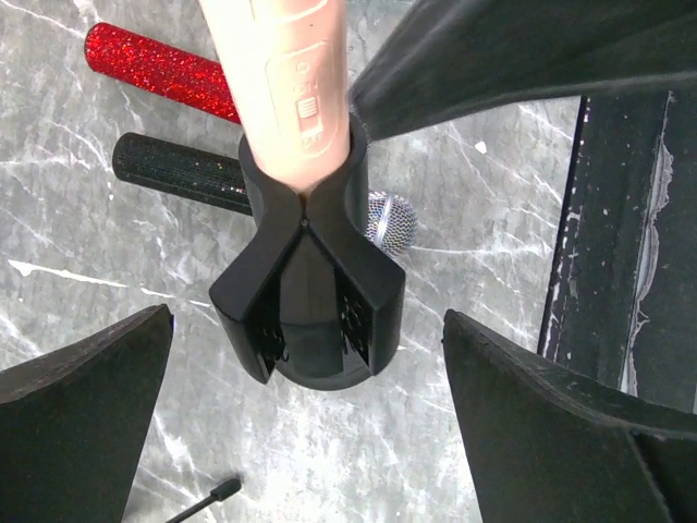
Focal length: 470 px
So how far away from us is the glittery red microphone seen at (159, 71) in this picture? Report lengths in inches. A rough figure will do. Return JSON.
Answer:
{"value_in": 14}
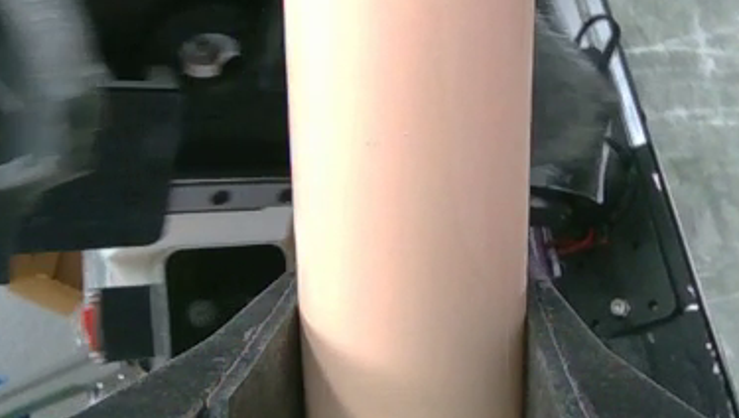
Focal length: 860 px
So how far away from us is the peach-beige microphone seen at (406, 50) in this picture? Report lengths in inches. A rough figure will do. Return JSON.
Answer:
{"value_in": 4}
